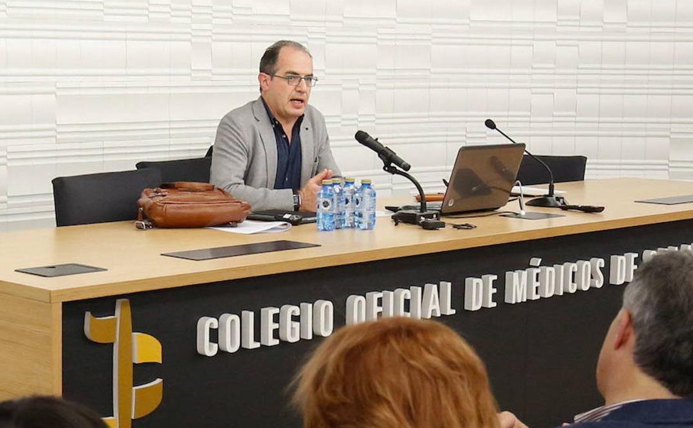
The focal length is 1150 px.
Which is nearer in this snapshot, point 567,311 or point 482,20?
point 567,311

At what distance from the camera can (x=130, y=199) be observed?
4152 mm

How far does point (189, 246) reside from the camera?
3.47 metres

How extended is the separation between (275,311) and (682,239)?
2117 millimetres

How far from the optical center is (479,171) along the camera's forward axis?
13.9 feet

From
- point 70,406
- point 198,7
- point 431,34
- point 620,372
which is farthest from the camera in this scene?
point 431,34

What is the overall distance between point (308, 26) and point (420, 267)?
2.79m

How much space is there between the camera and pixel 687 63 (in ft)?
24.5

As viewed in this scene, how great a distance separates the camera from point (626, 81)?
746 centimetres

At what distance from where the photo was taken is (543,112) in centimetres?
729

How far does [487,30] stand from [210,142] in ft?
6.77

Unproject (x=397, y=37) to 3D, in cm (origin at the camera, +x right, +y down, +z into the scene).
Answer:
(30, -101, 659)

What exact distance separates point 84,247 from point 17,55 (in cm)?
195

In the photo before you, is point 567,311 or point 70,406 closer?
point 70,406

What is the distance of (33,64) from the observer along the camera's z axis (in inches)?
201

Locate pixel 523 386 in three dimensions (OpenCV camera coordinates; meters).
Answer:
(0.62, 0.60, 4.03)

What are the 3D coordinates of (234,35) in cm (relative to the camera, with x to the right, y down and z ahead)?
(-57, -91, 584)

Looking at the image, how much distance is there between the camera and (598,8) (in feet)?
24.1

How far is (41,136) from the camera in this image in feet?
17.0

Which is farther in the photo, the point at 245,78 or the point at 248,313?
the point at 245,78

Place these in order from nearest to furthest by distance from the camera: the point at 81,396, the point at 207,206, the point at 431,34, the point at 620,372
the point at 620,372 < the point at 81,396 < the point at 207,206 < the point at 431,34

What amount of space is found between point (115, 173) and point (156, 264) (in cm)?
114

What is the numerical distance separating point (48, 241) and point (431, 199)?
5.61ft
